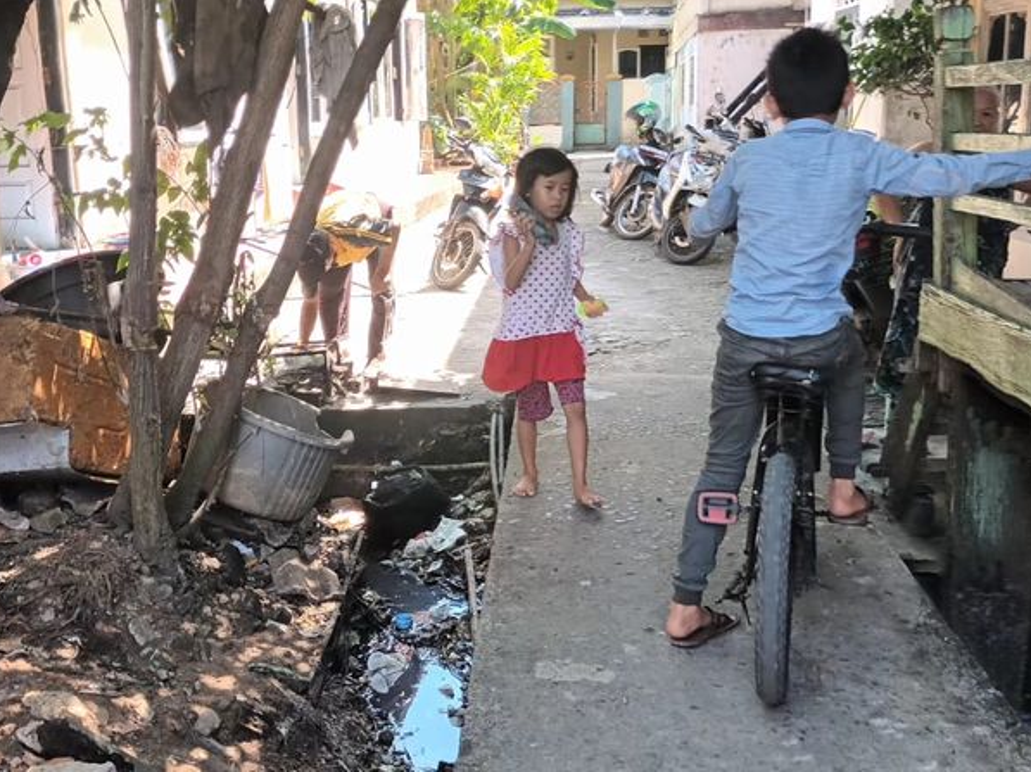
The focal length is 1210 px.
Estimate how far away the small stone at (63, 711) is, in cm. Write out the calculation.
Opposite edges: (22, 697), (104, 721)
Real size ≈ 24.2 cm
Size in the image = √((104 - 22)² + (721 - 697)²) = 85 px
Distance = focal length × real size / size in the image = 1210 × 24.2 / 85 = 344.5 cm
